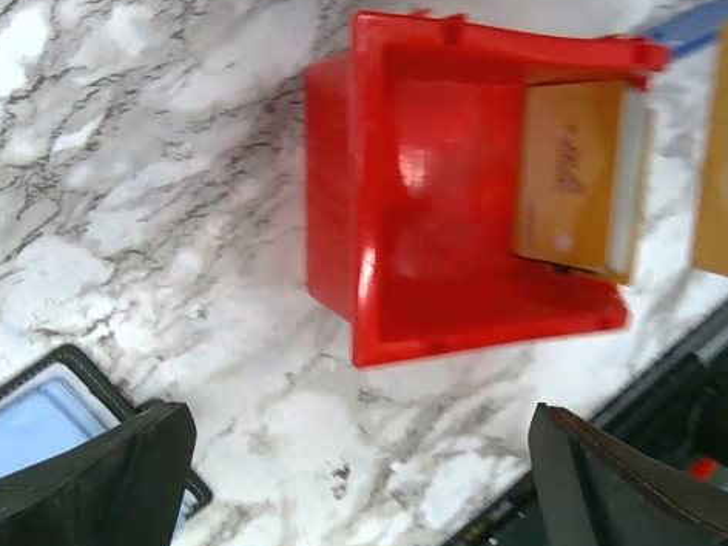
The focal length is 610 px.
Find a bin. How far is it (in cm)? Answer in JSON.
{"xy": [429, 196], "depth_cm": 30.2}
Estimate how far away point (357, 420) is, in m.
0.33
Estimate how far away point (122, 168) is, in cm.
23.9
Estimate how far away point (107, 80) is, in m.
0.23
